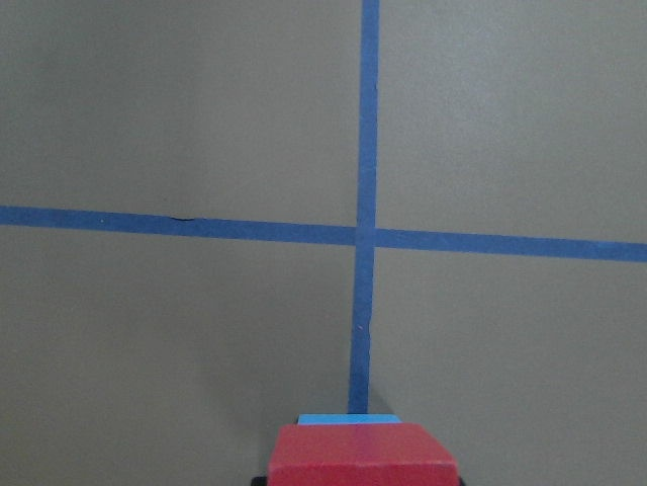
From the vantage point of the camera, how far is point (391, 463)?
0.468 feet

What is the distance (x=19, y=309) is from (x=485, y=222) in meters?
0.244

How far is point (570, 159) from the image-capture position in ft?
0.834

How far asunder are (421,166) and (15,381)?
0.234 metres

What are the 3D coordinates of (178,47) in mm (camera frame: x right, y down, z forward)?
(-80, -109, 259)

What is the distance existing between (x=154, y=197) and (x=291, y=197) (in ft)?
0.237

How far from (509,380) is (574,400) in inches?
1.37

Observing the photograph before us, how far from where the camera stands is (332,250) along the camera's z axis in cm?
24.5

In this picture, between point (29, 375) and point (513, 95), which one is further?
point (513, 95)

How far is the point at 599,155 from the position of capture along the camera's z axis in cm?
25.5

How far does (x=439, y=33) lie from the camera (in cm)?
26.3

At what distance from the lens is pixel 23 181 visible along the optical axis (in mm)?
246

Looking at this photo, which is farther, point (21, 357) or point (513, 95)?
point (513, 95)

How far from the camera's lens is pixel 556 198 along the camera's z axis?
25.1 cm

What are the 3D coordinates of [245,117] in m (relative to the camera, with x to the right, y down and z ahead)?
(-0.042, -0.069, 0.254)

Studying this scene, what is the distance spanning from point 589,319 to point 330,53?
198 millimetres

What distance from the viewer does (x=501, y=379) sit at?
9.36 inches

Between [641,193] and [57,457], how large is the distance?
33.0cm

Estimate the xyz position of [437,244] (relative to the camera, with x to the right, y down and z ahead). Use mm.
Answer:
(60, 0, 246)

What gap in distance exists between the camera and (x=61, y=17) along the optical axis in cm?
26.0
